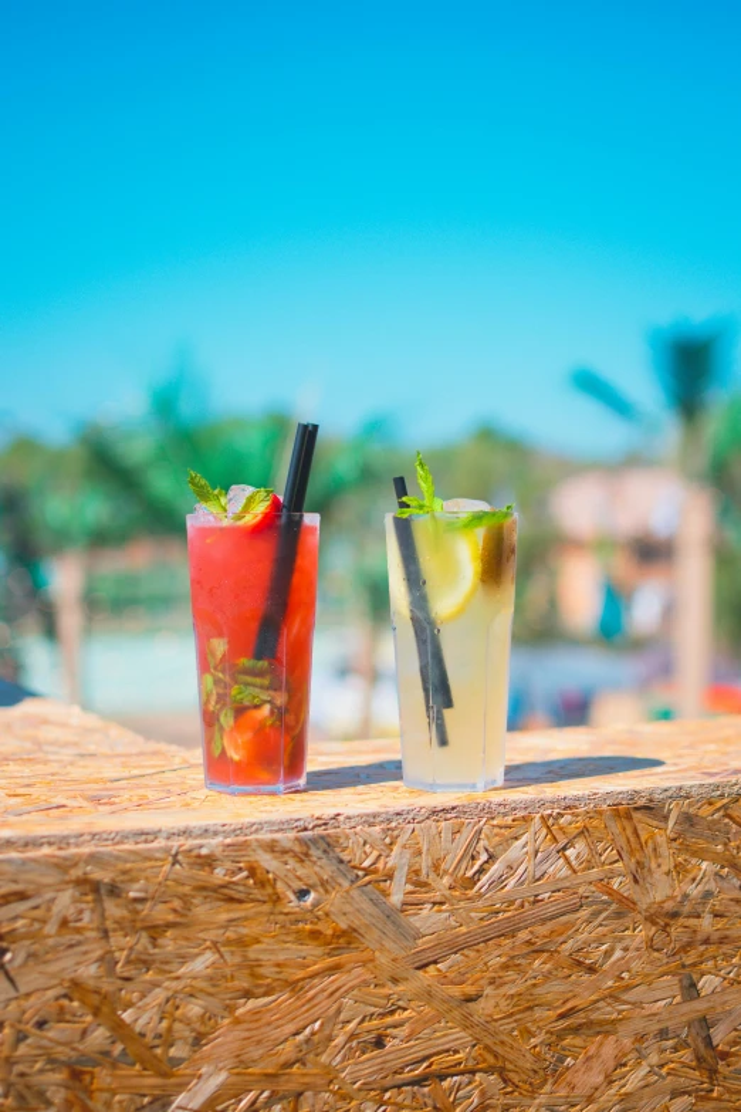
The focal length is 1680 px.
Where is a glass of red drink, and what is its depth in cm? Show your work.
Position in the image: (236, 639)
Edge pixels: (253, 514), (256, 790)
Apparent size = √((256 − 253)² + (790 − 514)²) = 276 px
Physical size ≈ 14.9 cm
Depth = focal length × physical size / apparent size = 1680 × 14.9 / 276 = 90.7 cm
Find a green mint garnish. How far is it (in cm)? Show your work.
Position in the image: (439, 504)
Edge pixels: (408, 494), (501, 523)
Apparent size = √((501 − 408)² + (523 − 494)²) = 97 px
Physical size ≈ 5.5 cm
Depth = focal length × physical size / apparent size = 1680 × 5.5 / 97 = 95.3 cm
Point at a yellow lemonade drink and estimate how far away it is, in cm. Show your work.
Position in the image: (452, 642)
Edge pixels: (449, 503), (454, 790)
Apparent size = √((454 − 449)² + (790 − 503)²) = 287 px
Physical size ≈ 15.9 cm
Depth = focal length × physical size / apparent size = 1680 × 15.9 / 287 = 93.1 cm
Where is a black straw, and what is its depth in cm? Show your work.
Position in the image: (422, 624)
Edge pixels: (396, 479), (445, 743)
Apparent size = √((445 − 396)² + (743 − 479)²) = 269 px
Physical size ≈ 14.9 cm
Depth = focal length × physical size / apparent size = 1680 × 14.9 / 269 = 93.1 cm
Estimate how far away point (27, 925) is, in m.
0.796
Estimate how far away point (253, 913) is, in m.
0.833
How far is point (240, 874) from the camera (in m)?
0.831
